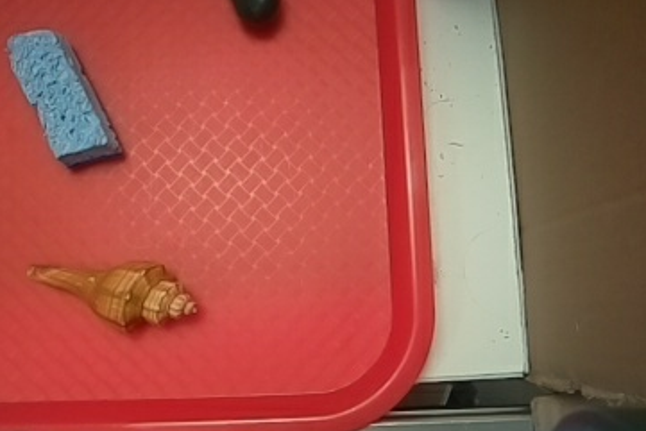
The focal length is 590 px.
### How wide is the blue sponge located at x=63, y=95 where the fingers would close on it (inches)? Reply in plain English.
Side to side, the width of the blue sponge located at x=63, y=95 is about 1.1 inches.

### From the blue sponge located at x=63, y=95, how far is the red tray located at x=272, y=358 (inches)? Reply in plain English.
Measured point to point, the blue sponge located at x=63, y=95 and the red tray located at x=272, y=358 are 6.1 inches apart.

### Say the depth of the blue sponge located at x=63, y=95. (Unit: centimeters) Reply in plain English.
In this image, the depth of the blue sponge located at x=63, y=95 is roughly 26.9 centimeters.

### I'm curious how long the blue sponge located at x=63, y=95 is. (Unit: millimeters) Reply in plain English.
The longest visible dimension of the blue sponge located at x=63, y=95 is 68 millimeters.

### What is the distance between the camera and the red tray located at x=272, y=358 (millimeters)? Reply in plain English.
Along the camera's viewing axis, the red tray located at x=272, y=358 is 277 millimeters out.

